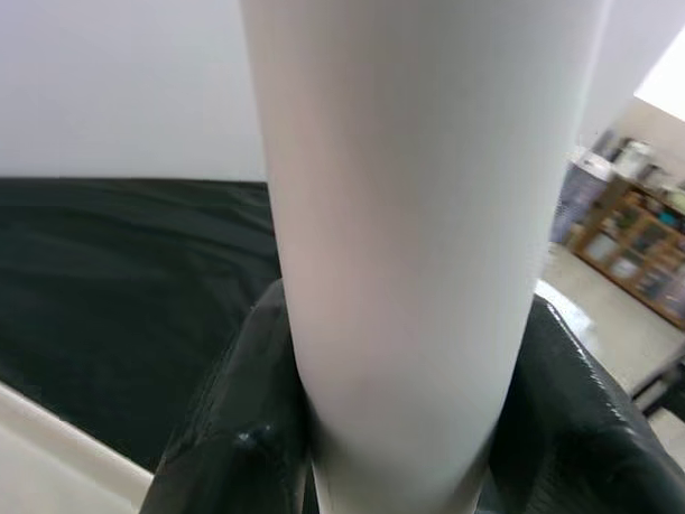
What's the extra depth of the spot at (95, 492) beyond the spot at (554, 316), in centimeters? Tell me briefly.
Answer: Approximately 16.2 centimetres.
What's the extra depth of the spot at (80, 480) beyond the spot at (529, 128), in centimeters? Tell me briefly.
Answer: Approximately 18.0 centimetres.
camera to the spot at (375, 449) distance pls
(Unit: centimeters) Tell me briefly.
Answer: About 6.0 centimetres.
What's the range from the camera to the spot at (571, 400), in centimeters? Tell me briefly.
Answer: I'd say 5.5 centimetres.
